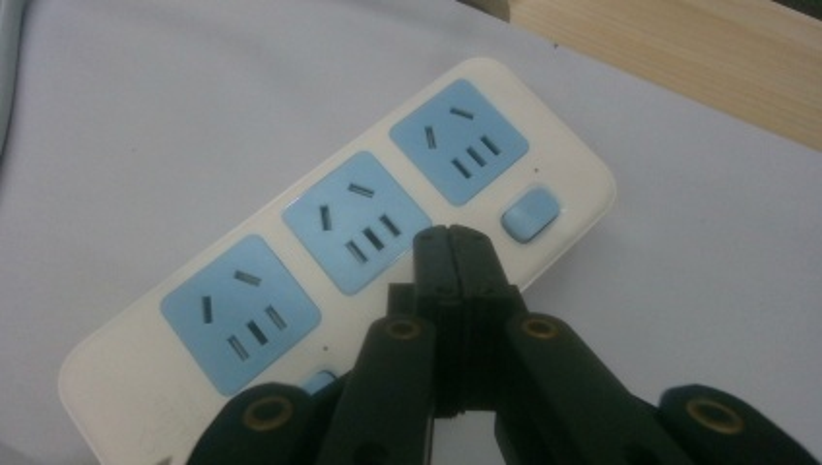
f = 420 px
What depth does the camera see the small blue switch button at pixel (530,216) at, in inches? 5.1in or so.
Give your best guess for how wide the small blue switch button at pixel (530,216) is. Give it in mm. Approximately 11mm.
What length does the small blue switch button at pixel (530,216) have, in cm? Roughly 1.9cm.
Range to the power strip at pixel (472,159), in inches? That's 5.3in.
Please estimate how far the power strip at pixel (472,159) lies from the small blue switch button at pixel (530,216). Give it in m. They're about 0.025m apart.
